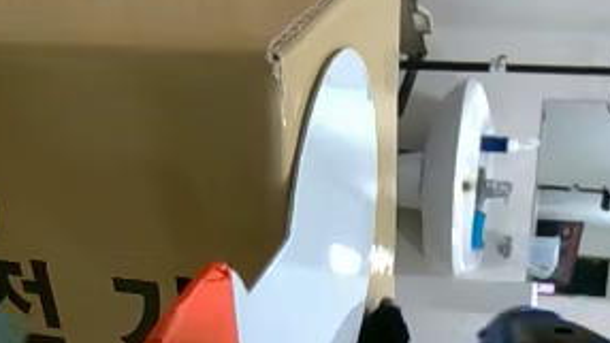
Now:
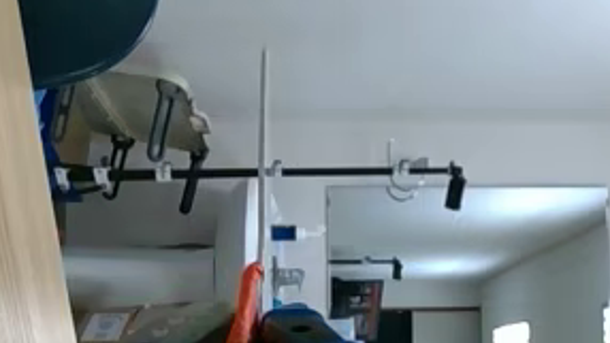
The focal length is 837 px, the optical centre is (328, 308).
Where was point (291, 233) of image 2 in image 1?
[502, 144]
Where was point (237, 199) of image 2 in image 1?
[451, 106]
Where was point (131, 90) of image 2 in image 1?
out of view
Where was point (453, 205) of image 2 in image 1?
out of view
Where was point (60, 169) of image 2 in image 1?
hidden
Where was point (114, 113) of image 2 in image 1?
hidden
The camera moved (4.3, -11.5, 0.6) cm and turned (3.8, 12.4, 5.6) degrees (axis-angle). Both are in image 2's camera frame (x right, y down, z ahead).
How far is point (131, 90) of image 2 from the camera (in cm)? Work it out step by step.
In image 1: out of view, so can't triangulate
Depth ≈ 215.4 cm
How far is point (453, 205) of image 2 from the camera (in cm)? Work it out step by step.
In image 1: out of view, so can't triangulate
Depth ≈ 193.4 cm
